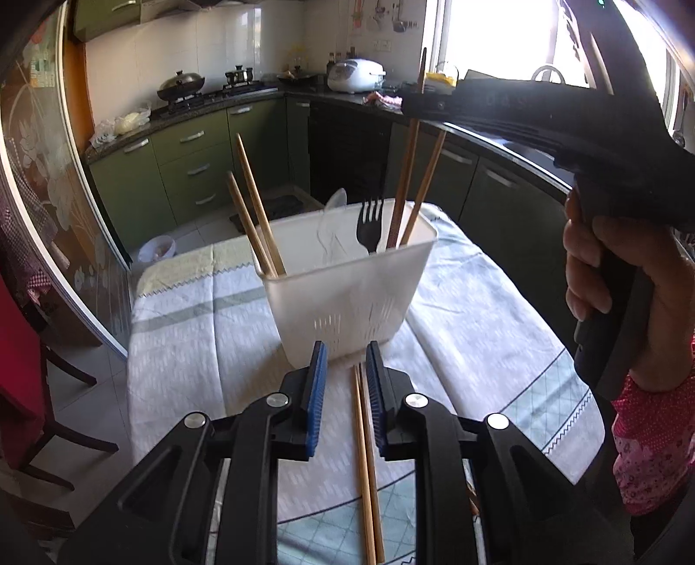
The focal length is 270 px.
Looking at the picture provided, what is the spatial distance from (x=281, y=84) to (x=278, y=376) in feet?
6.435

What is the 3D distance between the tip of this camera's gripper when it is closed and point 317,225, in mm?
127

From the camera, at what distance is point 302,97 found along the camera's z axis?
1258 mm

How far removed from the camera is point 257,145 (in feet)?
4.936

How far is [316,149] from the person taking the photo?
1.430 m

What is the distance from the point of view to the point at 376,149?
3.568 ft

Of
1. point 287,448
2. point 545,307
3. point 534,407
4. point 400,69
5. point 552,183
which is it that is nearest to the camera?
point 287,448

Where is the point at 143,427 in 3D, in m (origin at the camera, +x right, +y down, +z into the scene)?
(-0.239, 0.169, 0.215)

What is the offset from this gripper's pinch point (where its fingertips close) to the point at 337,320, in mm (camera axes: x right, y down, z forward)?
(-7, -3, 106)

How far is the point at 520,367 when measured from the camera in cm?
29.6

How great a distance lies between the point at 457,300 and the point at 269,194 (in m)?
1.764

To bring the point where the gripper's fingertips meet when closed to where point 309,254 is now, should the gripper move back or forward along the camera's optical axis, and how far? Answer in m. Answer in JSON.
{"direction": "forward", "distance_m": 0.103}

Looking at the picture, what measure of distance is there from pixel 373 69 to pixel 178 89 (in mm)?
1157

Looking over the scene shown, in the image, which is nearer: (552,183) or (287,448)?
(287,448)

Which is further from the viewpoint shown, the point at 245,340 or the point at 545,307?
the point at 545,307

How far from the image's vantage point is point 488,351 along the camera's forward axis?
314mm

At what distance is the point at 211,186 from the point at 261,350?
5.169ft

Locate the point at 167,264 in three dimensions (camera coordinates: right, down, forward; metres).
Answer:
(-0.310, -0.035, 0.391)

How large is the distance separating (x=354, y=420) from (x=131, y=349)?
0.316 m

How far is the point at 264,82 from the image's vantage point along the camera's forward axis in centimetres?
154.4

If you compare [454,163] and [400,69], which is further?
[400,69]

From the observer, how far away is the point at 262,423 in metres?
0.068

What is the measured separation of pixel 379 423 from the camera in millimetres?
75

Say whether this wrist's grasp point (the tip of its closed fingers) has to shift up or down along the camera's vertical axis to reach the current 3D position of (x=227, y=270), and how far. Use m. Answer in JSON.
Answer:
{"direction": "up", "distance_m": 0.056}

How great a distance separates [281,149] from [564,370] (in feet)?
6.183

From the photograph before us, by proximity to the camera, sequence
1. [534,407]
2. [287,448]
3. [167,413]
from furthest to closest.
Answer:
[534,407]
[167,413]
[287,448]

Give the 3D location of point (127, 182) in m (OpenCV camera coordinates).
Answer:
(-1.235, -0.579, 1.054)
